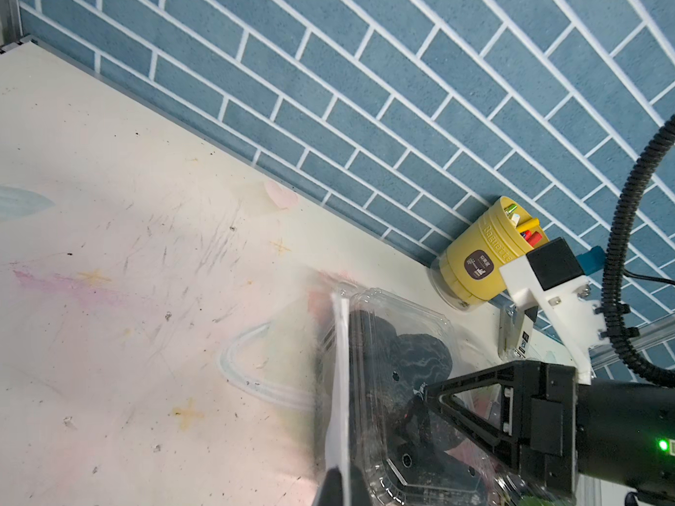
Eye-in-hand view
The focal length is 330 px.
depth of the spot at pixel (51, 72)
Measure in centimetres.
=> Close to 40.0 centimetres.
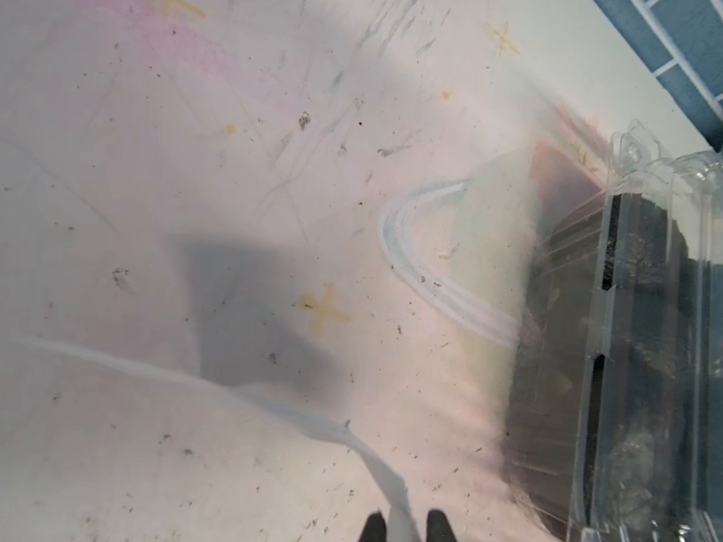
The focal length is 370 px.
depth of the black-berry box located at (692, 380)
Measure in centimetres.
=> Close to 12.9 centimetres.
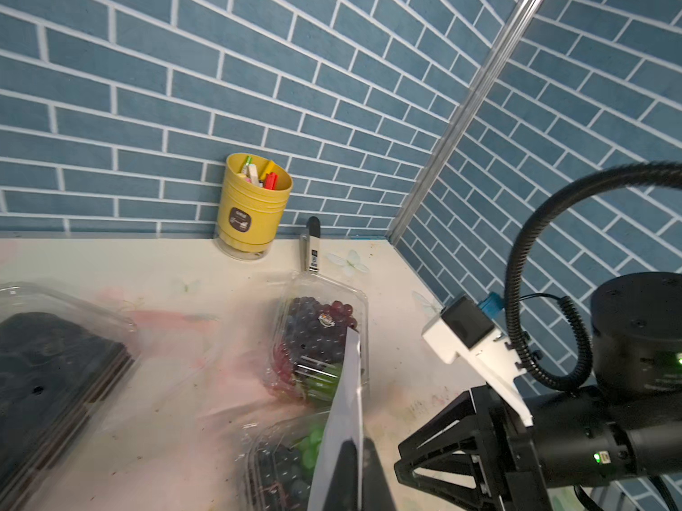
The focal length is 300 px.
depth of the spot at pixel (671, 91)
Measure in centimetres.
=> Close to 51.1 centimetres.
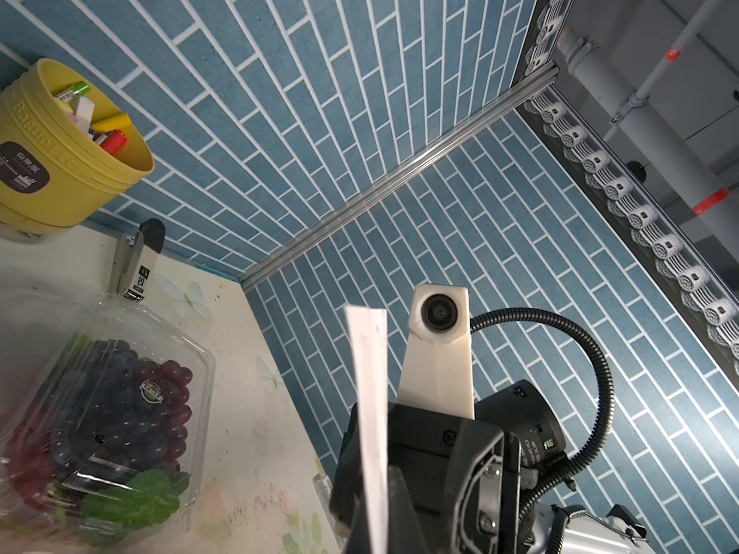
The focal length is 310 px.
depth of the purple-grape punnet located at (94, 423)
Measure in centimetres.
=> Close to 25.5 centimetres.
